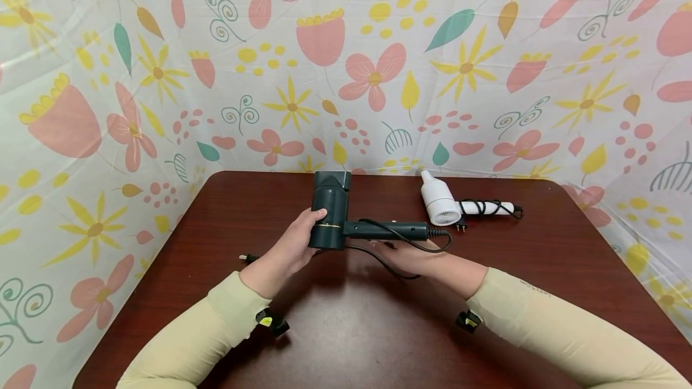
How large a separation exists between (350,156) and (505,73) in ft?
1.258

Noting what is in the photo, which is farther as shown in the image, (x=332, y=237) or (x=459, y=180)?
(x=459, y=180)

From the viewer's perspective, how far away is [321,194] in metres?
0.458

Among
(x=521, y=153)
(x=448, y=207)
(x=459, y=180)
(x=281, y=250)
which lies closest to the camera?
(x=281, y=250)

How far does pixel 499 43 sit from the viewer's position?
1.471ft

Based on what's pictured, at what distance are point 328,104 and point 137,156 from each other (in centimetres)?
38.4

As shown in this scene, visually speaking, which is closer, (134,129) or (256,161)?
(134,129)

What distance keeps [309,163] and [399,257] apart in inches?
17.14

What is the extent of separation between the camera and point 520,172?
715 millimetres

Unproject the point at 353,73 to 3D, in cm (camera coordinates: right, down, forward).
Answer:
(3.4, -27.2, 51.7)

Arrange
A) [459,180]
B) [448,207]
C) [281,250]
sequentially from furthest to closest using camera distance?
[459,180], [448,207], [281,250]

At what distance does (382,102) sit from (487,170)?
0.377m

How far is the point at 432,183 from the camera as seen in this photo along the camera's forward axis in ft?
2.133

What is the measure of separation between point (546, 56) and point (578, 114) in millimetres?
215

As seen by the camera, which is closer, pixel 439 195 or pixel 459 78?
pixel 459 78

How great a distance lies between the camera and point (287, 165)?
75.9 cm

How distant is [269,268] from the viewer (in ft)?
1.279

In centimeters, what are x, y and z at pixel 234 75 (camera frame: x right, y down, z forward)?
(-21.8, -28.5, 55.1)

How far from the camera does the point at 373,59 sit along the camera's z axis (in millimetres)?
495

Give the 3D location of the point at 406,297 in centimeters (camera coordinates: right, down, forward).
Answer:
(13.4, 22.0, 49.2)

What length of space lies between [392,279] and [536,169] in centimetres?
54.2

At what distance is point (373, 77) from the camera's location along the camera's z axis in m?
0.526

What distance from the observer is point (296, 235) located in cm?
40.4
